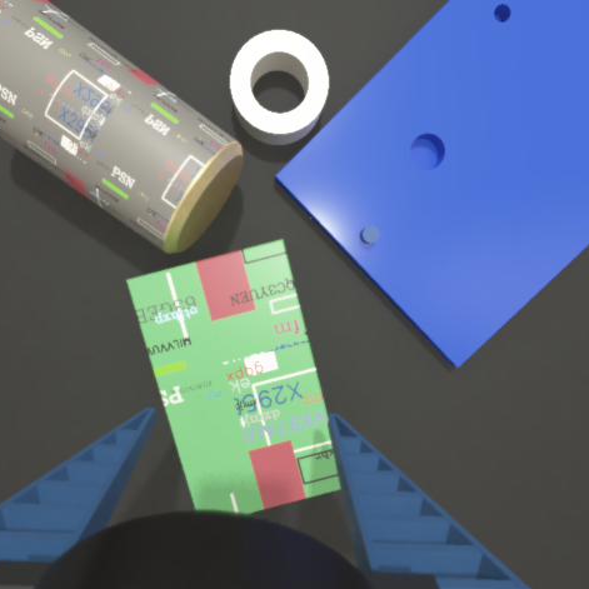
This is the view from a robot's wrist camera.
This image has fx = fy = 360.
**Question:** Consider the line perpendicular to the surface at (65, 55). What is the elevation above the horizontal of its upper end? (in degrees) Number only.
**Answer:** 66

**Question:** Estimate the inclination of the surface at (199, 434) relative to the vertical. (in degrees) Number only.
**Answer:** 90

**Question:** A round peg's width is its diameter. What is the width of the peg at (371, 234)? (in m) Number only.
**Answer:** 0.01

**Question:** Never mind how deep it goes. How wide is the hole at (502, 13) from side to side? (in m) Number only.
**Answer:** 0.01

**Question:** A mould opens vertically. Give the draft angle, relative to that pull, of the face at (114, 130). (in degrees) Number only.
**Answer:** 90

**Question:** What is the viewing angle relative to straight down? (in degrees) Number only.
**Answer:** 7

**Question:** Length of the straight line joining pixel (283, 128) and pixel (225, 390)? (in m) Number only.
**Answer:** 0.14

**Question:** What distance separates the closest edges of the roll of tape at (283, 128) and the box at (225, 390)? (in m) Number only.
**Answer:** 0.06

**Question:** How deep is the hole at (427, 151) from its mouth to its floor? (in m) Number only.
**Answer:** 0.01

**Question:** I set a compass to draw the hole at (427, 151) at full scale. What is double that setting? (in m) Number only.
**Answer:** 0.02

